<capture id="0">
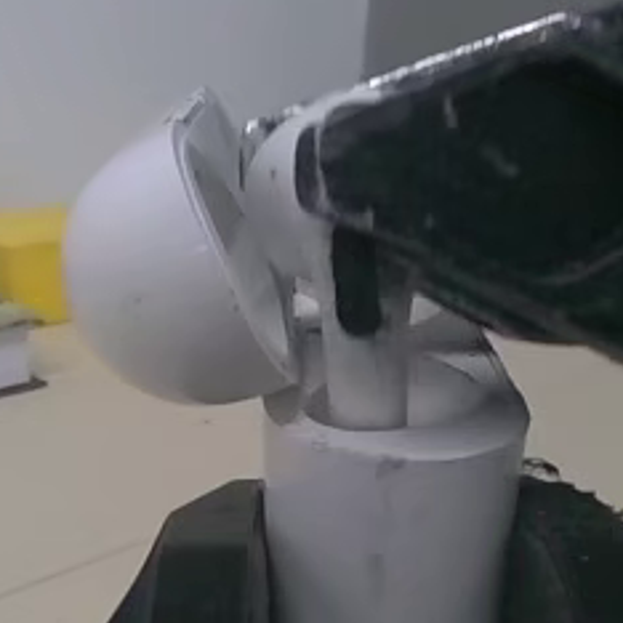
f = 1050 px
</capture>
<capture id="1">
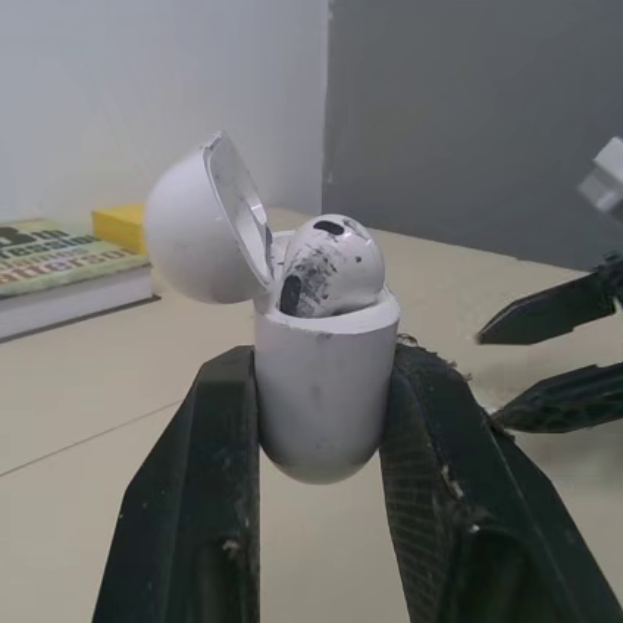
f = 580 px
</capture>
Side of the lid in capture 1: left.
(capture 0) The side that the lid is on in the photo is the left.
